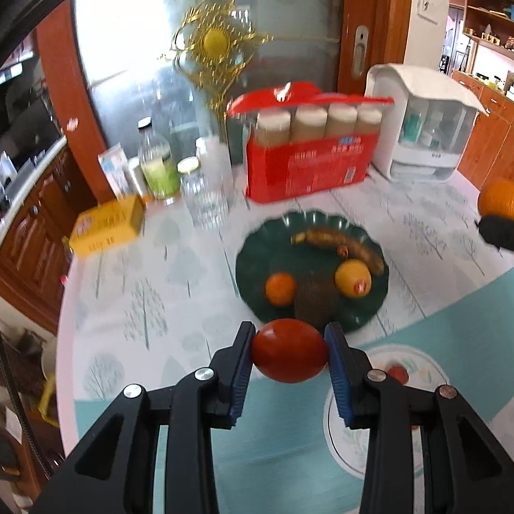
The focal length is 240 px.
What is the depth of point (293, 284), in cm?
34.5
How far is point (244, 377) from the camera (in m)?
0.09
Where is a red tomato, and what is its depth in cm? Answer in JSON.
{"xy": [288, 348], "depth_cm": 9.9}
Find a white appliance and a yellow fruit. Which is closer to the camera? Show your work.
White appliance: pixel (427, 127), depth ≈ 43.4 cm
Yellow fruit: pixel (352, 277), depth ≈ 33.7 cm
Compare the depths: 33.7 < 43.4
Closer to the camera: yellow fruit
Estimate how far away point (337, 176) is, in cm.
48.9
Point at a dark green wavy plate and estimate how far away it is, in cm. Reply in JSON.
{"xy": [267, 252], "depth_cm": 41.1}
